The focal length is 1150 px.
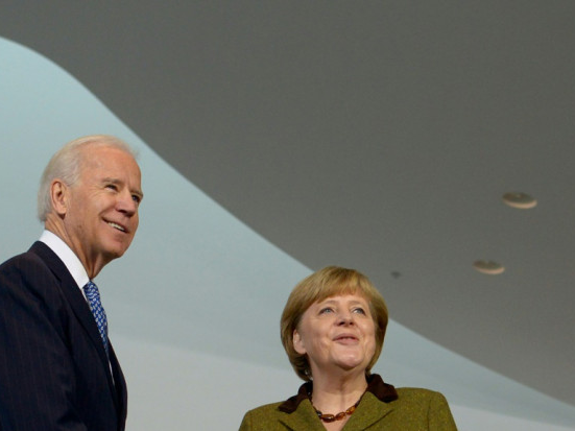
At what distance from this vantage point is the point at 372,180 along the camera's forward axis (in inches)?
259

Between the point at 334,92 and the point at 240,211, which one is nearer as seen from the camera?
the point at 334,92

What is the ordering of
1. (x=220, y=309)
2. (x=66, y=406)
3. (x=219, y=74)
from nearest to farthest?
1. (x=66, y=406)
2. (x=219, y=74)
3. (x=220, y=309)

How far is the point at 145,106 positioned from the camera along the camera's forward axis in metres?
6.44

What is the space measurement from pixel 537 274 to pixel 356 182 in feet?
4.60

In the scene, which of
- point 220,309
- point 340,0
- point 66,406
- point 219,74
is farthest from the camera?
point 220,309

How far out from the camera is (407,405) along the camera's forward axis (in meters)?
2.83

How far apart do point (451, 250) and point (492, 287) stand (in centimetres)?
53

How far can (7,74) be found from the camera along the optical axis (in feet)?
29.6

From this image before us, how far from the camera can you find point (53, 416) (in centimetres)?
213

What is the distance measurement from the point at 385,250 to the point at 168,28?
8.66 ft

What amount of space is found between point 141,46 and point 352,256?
2586 millimetres

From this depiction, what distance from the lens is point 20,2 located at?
5540 mm

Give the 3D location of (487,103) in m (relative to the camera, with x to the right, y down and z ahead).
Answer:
(0.93, -0.52, 5.33)

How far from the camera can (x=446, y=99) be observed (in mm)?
5394

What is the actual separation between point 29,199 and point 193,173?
2.27 metres

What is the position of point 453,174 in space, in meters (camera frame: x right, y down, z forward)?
(0.90, -0.22, 6.22)

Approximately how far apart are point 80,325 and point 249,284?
7328 millimetres

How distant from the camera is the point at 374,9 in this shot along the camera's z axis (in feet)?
15.8

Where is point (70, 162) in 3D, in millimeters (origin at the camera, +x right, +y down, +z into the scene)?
(-468, -115, 2481)

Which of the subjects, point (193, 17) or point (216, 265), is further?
point (216, 265)

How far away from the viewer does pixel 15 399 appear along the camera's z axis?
2147mm

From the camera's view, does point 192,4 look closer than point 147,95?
Yes
